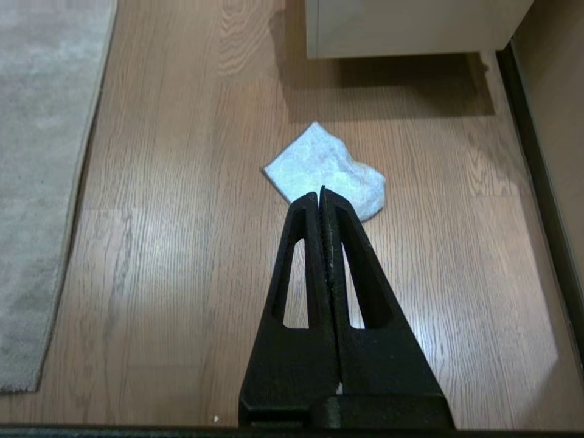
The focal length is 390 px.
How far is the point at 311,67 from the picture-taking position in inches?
34.85

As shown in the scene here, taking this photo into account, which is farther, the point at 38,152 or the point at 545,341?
the point at 38,152

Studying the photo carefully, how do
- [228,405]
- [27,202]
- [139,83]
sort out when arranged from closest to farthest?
[228,405] → [27,202] → [139,83]

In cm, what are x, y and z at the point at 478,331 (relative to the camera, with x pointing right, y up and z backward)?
(31.7, -19.2, -66.8)

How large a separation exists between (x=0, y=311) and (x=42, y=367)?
12.8 cm

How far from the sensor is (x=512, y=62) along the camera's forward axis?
2.679 ft

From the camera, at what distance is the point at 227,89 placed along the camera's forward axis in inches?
34.15

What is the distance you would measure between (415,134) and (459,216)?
197 mm

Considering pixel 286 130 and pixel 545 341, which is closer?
pixel 545 341

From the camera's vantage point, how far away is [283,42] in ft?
2.999

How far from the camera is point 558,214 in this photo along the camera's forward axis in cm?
69.2

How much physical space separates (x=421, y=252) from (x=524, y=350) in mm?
229

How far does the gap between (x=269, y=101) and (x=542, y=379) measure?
72.4 cm

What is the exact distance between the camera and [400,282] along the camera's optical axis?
0.701 meters

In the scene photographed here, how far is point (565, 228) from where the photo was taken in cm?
67.7

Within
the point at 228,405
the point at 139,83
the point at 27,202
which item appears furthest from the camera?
the point at 139,83

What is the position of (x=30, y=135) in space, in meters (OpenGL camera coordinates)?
(-0.564, 0.180, -0.827)

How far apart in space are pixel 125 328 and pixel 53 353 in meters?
0.129

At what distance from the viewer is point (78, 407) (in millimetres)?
639

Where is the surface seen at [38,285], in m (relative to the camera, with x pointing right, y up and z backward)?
(-0.463, -0.120, -0.699)

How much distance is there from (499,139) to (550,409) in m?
0.508

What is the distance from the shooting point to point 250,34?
92.6cm

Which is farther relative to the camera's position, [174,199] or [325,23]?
[174,199]
